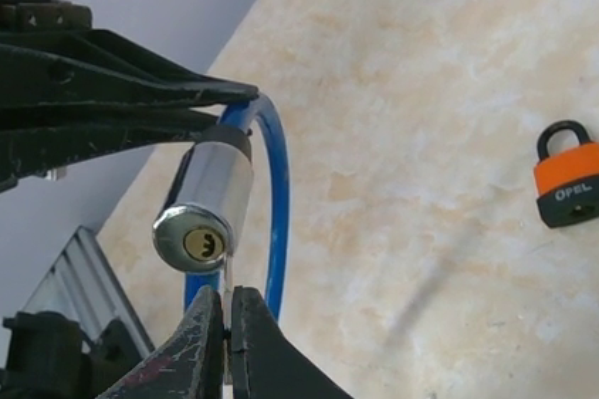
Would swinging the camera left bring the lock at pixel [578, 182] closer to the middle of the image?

no

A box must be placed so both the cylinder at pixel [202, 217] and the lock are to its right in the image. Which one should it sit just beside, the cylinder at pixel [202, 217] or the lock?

the cylinder

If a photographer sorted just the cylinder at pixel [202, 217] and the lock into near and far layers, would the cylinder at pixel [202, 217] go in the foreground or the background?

the foreground

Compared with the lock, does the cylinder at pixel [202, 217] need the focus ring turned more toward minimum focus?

yes

